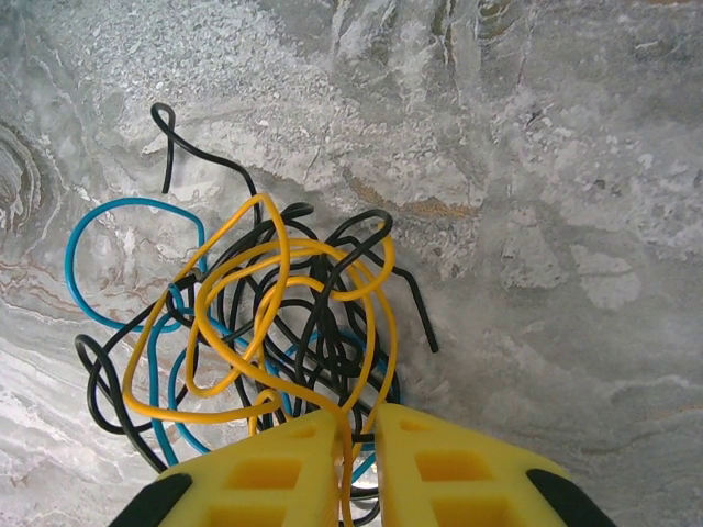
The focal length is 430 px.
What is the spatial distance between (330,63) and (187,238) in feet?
0.240

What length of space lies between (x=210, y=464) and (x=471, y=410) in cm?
6.7

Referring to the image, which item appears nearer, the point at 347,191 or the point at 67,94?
the point at 347,191

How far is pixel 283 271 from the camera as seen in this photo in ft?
0.305

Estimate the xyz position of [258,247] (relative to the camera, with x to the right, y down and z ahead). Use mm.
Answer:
(-25, -4, 114)

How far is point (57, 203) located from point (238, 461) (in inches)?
6.06

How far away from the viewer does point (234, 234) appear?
5.39 inches

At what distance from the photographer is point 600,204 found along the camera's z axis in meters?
0.098

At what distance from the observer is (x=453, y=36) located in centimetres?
11.2

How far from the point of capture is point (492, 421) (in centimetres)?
10.6

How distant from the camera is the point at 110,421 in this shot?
15.7 centimetres

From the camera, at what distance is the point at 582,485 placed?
9.8 cm

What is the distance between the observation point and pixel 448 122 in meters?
0.112

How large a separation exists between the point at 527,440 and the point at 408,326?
4.0cm

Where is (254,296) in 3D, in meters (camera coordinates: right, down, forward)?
(-0.031, 0.010, 0.134)

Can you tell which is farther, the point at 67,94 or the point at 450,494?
the point at 67,94

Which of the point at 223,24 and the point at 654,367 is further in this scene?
the point at 223,24
